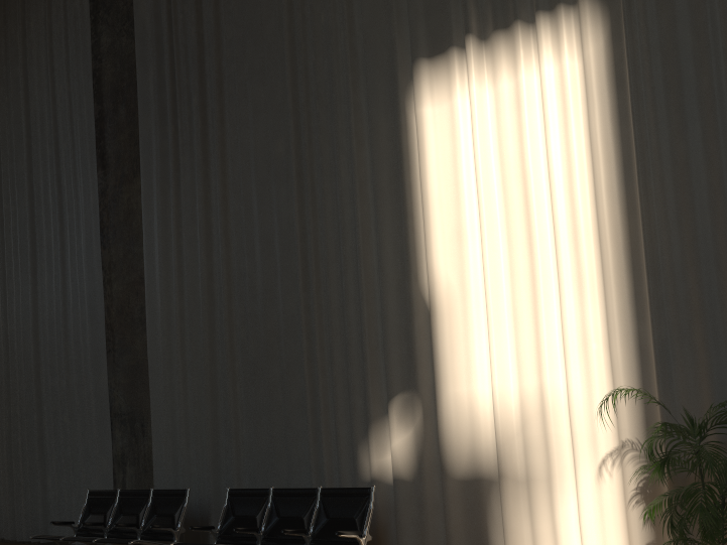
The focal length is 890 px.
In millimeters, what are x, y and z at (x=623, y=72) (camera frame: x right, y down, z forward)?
(1912, -1464, 6639)

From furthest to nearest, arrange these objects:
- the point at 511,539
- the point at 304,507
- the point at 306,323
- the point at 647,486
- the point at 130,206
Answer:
the point at 130,206 > the point at 306,323 > the point at 304,507 > the point at 511,539 > the point at 647,486

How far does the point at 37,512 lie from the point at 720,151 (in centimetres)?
976

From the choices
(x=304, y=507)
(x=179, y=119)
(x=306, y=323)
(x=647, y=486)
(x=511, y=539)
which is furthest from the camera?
(x=179, y=119)

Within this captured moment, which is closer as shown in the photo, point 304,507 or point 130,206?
point 304,507

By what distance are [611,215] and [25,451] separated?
896 centimetres

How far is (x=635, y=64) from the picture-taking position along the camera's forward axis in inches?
257

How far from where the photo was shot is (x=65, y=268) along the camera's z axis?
1169cm

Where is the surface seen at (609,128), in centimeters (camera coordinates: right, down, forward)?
(182, -106, 666)

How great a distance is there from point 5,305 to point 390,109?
7263 millimetres

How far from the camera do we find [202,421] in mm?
9573

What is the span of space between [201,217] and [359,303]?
2493 mm

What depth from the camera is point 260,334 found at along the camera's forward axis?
29.6ft

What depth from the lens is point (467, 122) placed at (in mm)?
7563

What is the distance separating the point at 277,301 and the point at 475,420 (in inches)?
105

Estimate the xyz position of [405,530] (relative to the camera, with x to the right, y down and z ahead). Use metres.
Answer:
(0.37, 2.24, 7.53)

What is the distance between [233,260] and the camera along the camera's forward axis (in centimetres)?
944

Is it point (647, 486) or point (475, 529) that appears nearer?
point (647, 486)

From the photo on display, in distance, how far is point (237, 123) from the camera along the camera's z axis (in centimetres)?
955

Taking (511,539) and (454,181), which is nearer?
(511,539)

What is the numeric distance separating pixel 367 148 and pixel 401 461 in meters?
2.89

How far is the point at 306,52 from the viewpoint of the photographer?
891 centimetres

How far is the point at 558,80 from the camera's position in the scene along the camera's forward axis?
22.9 ft
